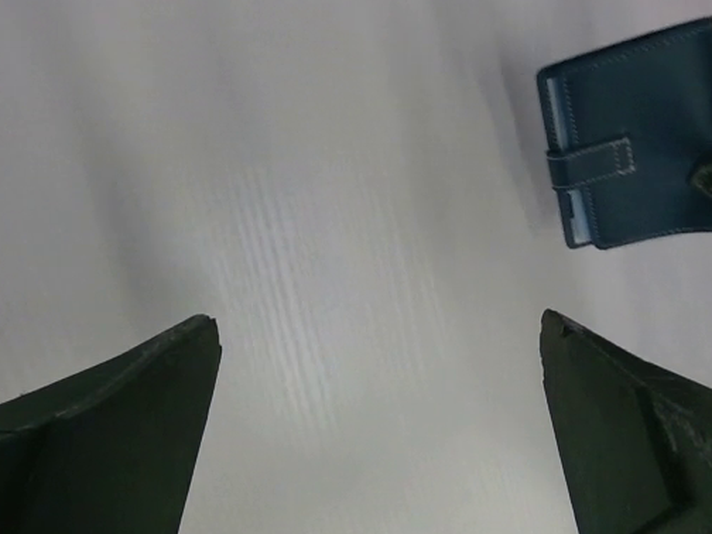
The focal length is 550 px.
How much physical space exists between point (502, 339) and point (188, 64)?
0.22m

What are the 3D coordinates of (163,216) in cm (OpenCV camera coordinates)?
(-7.5, -2.0, 21.6)

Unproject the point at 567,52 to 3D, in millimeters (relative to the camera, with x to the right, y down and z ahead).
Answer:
(132, -134, 337)

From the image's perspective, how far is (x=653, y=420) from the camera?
85mm

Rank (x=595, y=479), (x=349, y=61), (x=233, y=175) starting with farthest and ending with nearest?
(x=349, y=61) → (x=233, y=175) → (x=595, y=479)

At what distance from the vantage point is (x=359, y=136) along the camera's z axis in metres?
0.26

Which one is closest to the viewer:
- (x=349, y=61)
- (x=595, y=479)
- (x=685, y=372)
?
(x=595, y=479)

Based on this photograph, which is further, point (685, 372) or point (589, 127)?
point (685, 372)

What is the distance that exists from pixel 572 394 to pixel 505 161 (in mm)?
215

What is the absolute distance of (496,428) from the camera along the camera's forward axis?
1.054 feet

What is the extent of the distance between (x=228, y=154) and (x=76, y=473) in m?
0.17

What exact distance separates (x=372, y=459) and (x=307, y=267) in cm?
10.3

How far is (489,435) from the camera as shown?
319 millimetres

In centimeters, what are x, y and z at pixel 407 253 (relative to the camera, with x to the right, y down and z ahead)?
(2.6, -0.7, 28.0)

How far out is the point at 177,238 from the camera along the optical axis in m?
0.22

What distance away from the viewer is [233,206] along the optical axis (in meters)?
0.23

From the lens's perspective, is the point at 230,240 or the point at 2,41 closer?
the point at 2,41

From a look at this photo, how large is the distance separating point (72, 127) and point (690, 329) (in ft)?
1.48

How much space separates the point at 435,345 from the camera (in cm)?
29.3

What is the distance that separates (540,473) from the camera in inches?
13.57

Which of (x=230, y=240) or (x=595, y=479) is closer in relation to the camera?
(x=595, y=479)

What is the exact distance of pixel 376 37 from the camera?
26.3 centimetres

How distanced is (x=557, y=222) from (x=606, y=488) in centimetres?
26.0
